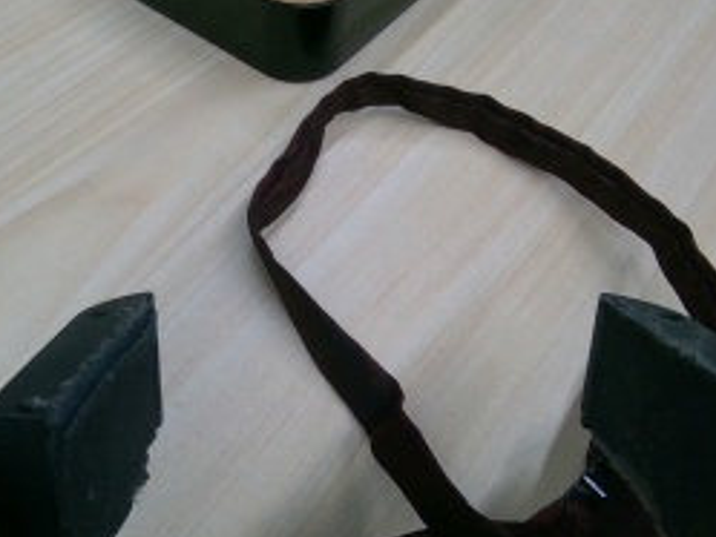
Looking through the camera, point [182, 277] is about 17 centimeters away.
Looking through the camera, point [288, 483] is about 14 centimeters away.
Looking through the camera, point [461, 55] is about 23 centimeters away.
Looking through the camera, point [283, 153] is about 19 centimeters away.
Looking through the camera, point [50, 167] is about 18 centimeters away.
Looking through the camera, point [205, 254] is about 17 centimeters away.
